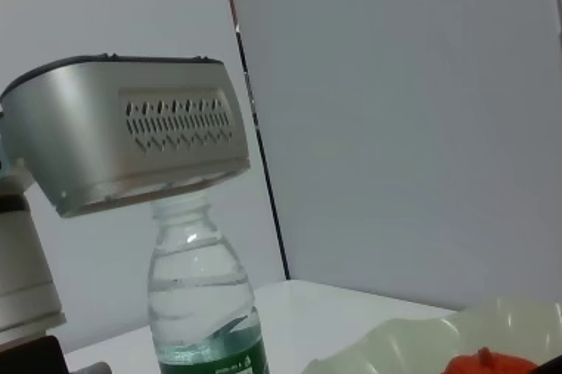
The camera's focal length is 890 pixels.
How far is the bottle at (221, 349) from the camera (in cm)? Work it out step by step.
True size ≈ 5.7 cm
Endpoints: (159, 362), (262, 341)
Size in the image = √((262 − 159)² + (362 − 341)²) = 105 px
Distance = focal length × true size / size in the image = 890 × 5.7 / 105 = 48.3 cm
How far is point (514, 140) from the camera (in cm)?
65.0
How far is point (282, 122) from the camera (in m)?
0.915
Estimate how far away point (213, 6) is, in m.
0.936
